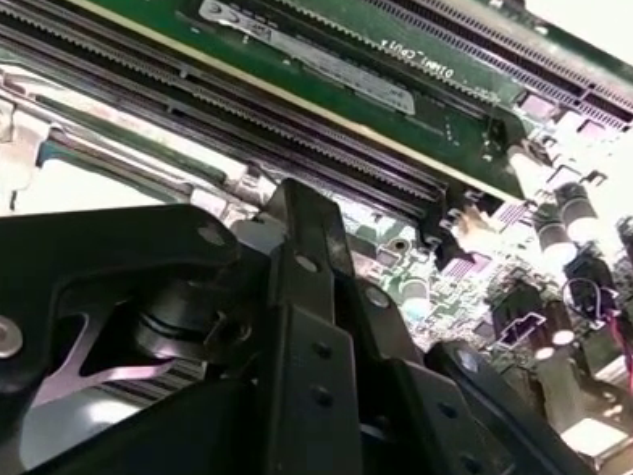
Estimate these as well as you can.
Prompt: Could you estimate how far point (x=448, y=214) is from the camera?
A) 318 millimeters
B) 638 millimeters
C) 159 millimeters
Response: C) 159 millimeters

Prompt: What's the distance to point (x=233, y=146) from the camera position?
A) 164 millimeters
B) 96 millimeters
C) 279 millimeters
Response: A) 164 millimeters

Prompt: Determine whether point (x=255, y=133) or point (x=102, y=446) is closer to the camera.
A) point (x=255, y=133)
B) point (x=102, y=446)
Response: B) point (x=102, y=446)

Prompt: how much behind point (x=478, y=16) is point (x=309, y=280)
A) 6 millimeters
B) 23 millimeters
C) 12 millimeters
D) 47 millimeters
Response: D) 47 millimeters

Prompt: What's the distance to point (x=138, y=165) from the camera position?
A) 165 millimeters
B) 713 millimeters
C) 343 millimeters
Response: A) 165 millimeters

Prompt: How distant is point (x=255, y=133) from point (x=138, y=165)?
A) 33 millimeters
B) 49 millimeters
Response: A) 33 millimeters

